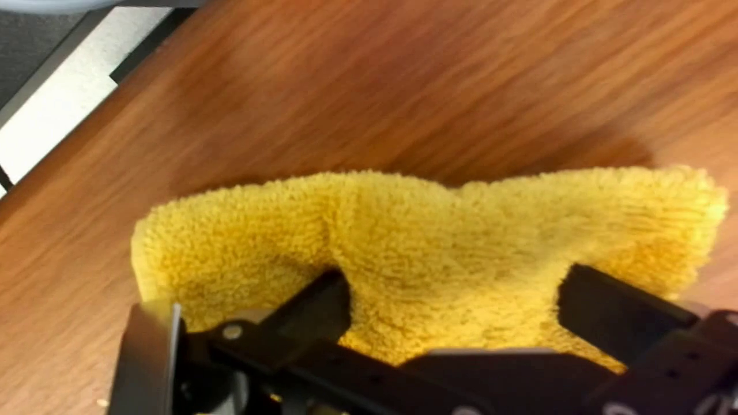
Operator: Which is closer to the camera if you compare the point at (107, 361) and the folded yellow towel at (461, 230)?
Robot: the folded yellow towel at (461, 230)
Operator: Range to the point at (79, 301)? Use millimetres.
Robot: 146mm
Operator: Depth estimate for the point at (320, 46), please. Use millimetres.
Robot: 114mm
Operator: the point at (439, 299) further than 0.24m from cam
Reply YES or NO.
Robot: NO
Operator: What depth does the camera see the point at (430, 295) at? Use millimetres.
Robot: 131mm
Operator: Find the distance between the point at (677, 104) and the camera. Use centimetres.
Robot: 12.4cm
